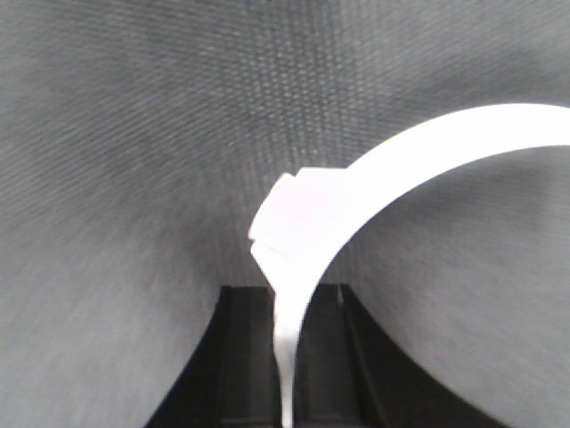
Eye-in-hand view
Q: From the surface at (122, 299), how far is the PVC pipe at (418, 155), in mm? Roughly is fine.
A: 88
Q: what depth is the grey mat at (108, 135) at
(Unit: mm) Roughly is fine.
A: 113
Q: Seen from the camera, which is farther off, the surface at (259, 375) or the surface at (545, 215)?
A: surface at (545, 215)
Q: Give the depth of the PVC pipe at (418, 155) relative to the camera. (Unit: mm) Roughly is fine.
A: 105
Q: Is the surface at (238, 269) in excess of 200 millimeters from the lens?
A: no
Q: Estimate how far from the lens the surface at (268, 182) is. (Unit: mm) Roughly is fine.
A: 119
